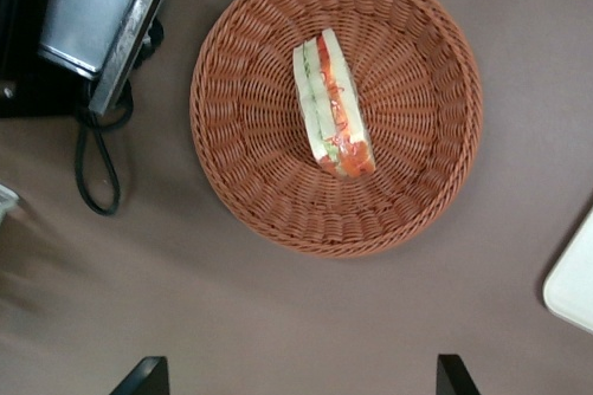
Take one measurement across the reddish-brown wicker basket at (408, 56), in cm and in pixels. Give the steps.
Actual span ≈ 29.0 cm
Edges: (191, 108), (481, 108)
Span in the image = 481 - 191 = 290 px
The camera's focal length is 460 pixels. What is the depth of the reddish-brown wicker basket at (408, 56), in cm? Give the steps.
Depth = focal length × actual span / span in the image = 460 × 29.0 / 290 = 46.0 cm
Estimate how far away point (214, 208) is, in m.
0.542
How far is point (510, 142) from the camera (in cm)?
51.6
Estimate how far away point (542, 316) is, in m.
0.567
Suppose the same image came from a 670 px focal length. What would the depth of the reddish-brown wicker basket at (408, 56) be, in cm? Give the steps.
Depth = focal length × actual span / span in the image = 670 × 29.0 / 290 = 67.0 cm
